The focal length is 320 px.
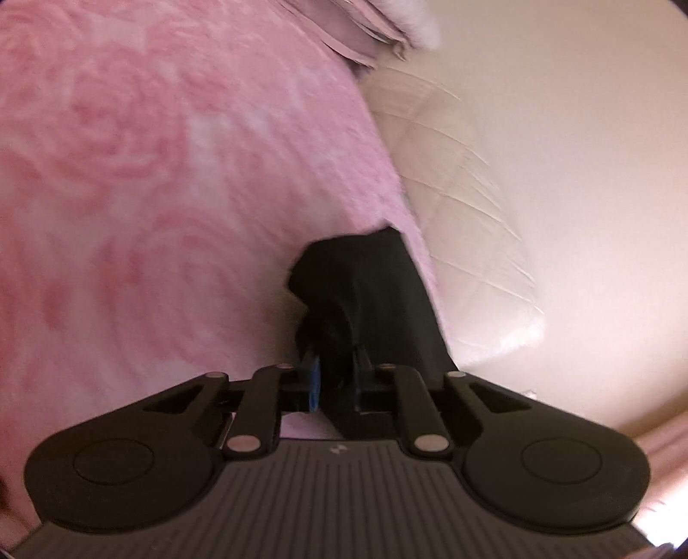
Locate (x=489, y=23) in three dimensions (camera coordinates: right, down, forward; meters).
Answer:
(0.522, -0.881, 0.769)

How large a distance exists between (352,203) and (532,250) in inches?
23.92

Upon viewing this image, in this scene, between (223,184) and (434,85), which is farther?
(434,85)

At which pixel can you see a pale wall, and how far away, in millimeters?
(602, 172), 680 millimeters

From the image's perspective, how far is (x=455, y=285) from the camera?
0.696 m

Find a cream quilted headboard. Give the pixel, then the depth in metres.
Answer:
(465, 207), 0.695 metres

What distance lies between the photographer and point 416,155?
0.727 m

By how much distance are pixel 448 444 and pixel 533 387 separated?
3.151 ft

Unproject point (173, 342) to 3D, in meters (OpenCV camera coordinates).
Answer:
(-0.073, 0.029, 0.129)

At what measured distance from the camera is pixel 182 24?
0.187 metres

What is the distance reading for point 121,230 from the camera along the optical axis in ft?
0.393

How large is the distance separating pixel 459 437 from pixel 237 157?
0.214 metres

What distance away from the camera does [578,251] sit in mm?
730

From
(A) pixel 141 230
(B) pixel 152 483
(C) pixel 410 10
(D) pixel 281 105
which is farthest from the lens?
(C) pixel 410 10

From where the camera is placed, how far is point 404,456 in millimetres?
58

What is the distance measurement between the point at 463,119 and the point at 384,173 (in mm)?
351

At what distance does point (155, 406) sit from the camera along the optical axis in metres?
0.073

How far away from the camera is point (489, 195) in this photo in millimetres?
692

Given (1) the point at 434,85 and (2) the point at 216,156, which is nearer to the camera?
(2) the point at 216,156
